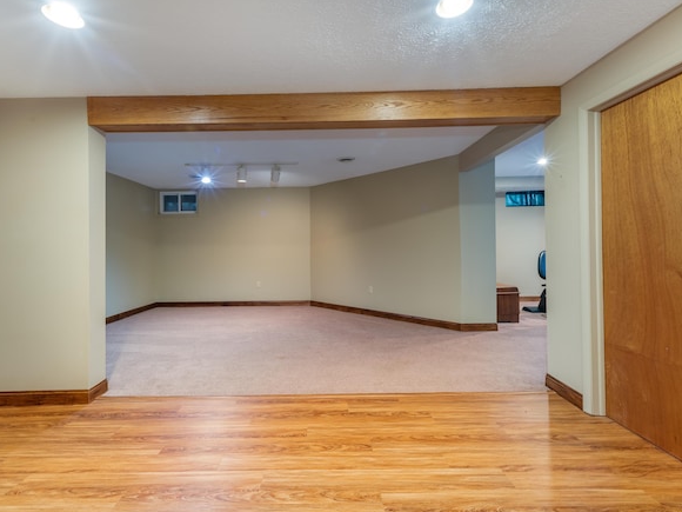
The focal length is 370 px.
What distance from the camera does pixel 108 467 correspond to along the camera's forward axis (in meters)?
1.79

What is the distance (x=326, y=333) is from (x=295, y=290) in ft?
8.47

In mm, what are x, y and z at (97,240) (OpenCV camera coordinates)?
(-1832, -115, 2673)

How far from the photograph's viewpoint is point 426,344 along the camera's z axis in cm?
422

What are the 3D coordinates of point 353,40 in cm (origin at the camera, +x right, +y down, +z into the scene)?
(6, -116, 198)

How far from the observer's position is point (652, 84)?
6.63ft

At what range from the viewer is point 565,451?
200cm

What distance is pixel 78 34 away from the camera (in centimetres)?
183

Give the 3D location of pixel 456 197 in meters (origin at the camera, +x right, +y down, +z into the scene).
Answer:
(1.53, -0.78, 4.92)

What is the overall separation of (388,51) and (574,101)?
1.36m

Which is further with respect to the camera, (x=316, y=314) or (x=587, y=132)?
(x=316, y=314)

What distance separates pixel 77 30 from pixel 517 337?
4953 millimetres

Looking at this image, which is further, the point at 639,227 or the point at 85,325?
the point at 85,325

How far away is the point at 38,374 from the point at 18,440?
2.02 ft

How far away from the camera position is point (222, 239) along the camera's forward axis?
23.5 feet

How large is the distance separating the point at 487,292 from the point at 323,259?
306 cm

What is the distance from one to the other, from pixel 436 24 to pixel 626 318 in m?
1.99

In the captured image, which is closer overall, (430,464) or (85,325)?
(430,464)

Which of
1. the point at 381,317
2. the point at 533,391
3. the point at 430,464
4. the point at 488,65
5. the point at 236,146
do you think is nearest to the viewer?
the point at 430,464

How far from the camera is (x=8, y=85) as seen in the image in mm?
2326

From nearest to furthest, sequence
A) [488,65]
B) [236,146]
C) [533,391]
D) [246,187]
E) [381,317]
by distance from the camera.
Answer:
1. [488,65]
2. [533,391]
3. [236,146]
4. [381,317]
5. [246,187]

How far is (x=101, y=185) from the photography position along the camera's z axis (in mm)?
2734

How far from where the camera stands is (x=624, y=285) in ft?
7.36
